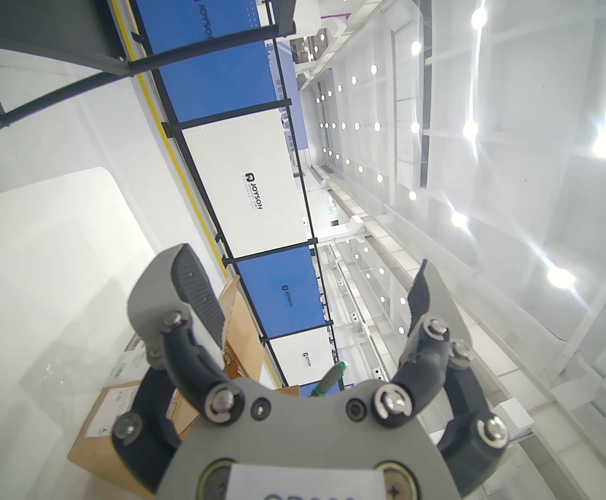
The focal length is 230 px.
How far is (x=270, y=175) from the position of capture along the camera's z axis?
2540mm

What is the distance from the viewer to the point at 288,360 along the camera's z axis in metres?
4.040

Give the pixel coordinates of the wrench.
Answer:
(330,375)

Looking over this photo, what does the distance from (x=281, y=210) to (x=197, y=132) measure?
1191 mm

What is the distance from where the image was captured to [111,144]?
142.8 cm

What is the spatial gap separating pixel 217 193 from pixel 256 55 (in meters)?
1.392

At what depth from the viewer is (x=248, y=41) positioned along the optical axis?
17.84 inches

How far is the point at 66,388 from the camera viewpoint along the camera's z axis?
0.986 feet

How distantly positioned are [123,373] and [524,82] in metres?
4.204

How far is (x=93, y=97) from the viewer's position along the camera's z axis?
4.304 ft

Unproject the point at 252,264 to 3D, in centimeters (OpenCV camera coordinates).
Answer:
(-74.1, 18.9, 304.1)

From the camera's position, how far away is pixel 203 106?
214.8 cm

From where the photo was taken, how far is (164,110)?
218.2cm

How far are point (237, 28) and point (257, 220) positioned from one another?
183.0cm

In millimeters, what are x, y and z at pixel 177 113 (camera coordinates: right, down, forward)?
(-1291, -1351, 2153)

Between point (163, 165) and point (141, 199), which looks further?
point (163, 165)

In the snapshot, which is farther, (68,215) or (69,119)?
(69,119)

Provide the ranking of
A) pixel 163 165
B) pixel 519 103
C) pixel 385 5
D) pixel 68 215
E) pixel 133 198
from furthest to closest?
pixel 385 5 → pixel 519 103 → pixel 163 165 → pixel 133 198 → pixel 68 215
